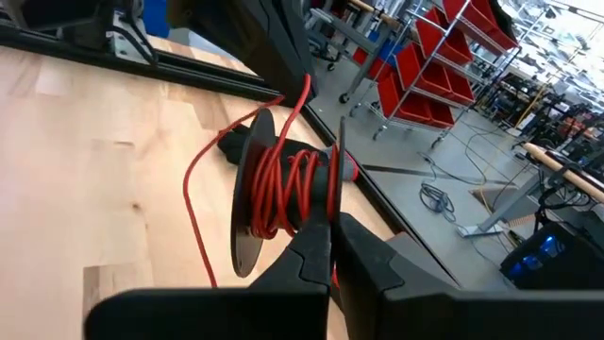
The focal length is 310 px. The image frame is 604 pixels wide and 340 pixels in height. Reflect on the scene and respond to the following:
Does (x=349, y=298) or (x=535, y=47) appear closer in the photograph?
(x=349, y=298)

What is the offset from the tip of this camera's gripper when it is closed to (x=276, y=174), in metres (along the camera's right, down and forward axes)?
(-0.021, -0.017, 0.008)

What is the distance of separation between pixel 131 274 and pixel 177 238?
0.05m

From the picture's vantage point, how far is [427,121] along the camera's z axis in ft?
10.59

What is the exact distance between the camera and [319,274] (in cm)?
6.3

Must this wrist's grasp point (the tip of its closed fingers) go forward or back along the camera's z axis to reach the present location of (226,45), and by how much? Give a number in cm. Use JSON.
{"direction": "forward", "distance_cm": 4.7}

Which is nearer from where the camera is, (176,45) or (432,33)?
(176,45)

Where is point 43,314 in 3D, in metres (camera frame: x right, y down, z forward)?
(-0.159, 0.088, 0.185)

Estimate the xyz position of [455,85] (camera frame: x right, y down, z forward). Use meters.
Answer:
(1.627, -0.921, 3.251)

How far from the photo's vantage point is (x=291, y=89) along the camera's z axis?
0.16 metres

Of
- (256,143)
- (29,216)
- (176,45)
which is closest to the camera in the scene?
(256,143)

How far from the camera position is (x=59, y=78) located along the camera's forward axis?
365 mm

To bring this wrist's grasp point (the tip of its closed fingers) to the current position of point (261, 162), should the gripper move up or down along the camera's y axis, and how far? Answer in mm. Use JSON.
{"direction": "up", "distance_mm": 22}

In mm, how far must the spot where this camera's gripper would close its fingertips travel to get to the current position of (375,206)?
367

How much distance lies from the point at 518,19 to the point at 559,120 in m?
1.67

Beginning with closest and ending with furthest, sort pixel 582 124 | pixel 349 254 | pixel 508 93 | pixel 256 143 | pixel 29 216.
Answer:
pixel 349 254, pixel 256 143, pixel 29 216, pixel 582 124, pixel 508 93

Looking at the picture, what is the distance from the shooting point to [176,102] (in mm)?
442

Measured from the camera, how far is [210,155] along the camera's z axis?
38.1cm

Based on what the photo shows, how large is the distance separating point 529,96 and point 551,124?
1.721 feet

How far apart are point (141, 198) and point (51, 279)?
9.6 centimetres

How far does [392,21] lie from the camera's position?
299.9 centimetres

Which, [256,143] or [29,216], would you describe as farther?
[29,216]

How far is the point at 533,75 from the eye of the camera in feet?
15.29

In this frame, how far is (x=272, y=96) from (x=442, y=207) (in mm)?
2264

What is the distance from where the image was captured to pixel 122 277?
0.728 feet

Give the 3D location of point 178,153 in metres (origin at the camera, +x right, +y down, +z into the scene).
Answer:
(-0.146, -0.021, 0.357)

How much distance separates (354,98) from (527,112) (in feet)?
10.65
